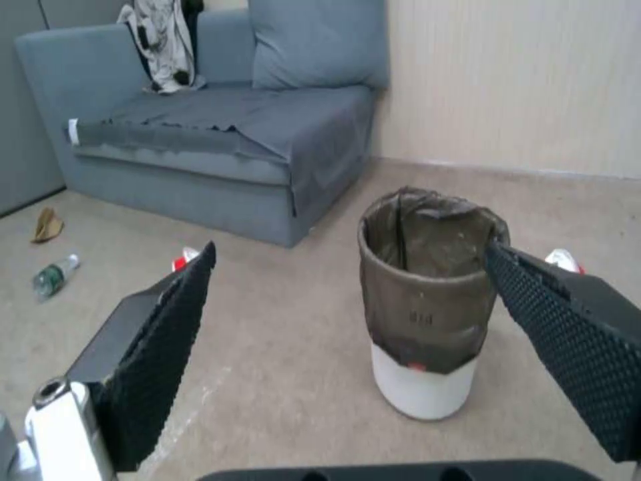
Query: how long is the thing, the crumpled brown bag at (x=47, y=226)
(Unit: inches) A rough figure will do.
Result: 5 in.
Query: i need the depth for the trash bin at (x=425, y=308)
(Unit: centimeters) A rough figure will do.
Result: 52 cm.
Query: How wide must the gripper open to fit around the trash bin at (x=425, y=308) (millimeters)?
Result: 212 mm.
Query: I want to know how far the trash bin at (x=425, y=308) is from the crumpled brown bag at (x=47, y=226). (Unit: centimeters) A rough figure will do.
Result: 148 cm.
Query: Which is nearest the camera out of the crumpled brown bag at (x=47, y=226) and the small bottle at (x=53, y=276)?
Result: The small bottle.
